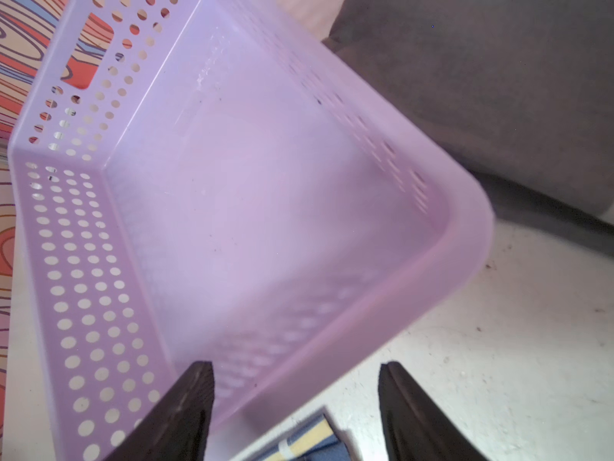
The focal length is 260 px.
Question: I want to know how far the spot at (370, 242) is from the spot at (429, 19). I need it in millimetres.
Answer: 117

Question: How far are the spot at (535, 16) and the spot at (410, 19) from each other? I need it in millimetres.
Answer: 55

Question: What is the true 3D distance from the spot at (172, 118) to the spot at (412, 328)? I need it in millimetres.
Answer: 286

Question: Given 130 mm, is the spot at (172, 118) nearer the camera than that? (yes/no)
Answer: No.

